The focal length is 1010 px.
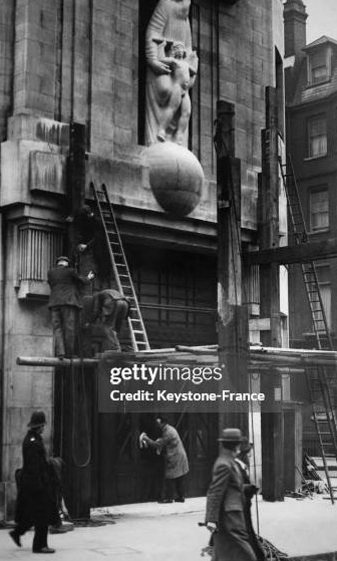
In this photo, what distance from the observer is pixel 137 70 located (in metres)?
20.2

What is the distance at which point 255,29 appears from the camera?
22.8 m

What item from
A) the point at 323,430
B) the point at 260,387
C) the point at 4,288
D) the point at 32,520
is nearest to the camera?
the point at 32,520

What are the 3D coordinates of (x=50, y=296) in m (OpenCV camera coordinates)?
(-2.00, 0.27, 17.12)

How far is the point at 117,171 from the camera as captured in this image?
19168 millimetres

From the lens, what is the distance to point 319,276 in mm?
41237

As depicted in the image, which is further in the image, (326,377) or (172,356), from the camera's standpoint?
(326,377)

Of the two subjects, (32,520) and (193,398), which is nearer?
(32,520)

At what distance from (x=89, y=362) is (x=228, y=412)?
11.6ft

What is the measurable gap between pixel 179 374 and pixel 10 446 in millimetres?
3187

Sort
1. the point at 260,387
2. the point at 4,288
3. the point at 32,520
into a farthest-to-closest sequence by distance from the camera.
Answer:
1. the point at 260,387
2. the point at 4,288
3. the point at 32,520

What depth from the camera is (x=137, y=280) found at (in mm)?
20436

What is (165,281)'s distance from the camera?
20984mm

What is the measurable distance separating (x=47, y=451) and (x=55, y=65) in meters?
7.03

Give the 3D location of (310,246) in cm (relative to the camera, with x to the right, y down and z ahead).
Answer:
(253, -61, 1804)

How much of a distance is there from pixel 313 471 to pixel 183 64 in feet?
33.7

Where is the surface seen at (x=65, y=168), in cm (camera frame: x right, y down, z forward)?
(-185, -203, 1821)

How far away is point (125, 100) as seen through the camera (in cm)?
1978

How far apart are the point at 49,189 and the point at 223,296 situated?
4896 mm

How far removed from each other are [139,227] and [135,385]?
3.21m

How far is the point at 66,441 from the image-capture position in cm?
1723

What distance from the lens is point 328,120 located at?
137 feet

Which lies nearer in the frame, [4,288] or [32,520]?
[32,520]
